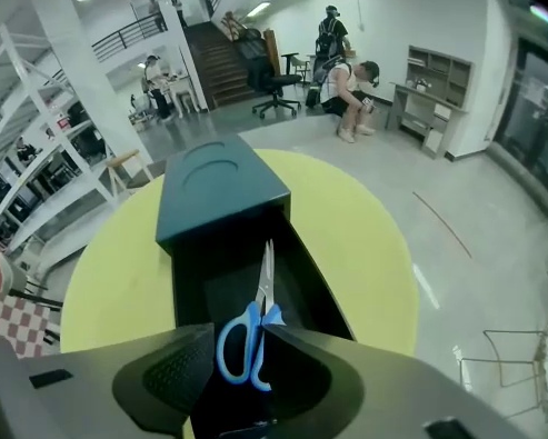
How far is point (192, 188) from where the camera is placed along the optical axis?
19.2cm

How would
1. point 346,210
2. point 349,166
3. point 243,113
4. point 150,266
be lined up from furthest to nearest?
point 243,113
point 349,166
point 346,210
point 150,266

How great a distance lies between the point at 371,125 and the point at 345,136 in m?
0.613

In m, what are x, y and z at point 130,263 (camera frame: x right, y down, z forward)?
(-0.223, 0.066, 0.197)

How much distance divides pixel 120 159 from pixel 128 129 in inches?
27.29

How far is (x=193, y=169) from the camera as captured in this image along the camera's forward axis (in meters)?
0.224

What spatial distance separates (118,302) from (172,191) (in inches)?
7.06

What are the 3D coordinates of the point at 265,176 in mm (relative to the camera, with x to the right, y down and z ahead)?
(-10, -51, 197)

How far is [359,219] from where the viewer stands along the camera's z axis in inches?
9.37

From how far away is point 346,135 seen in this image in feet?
6.212

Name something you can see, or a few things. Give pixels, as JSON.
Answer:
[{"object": "blue-handled scissors", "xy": [266, 270]}]

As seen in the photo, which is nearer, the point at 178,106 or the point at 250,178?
the point at 250,178

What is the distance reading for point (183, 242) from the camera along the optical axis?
0.503 ft

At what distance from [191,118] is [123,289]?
3167 millimetres

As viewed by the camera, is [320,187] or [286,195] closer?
[286,195]

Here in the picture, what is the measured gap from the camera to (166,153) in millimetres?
1512

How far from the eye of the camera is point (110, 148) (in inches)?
37.86

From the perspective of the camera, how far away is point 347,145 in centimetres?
184.8
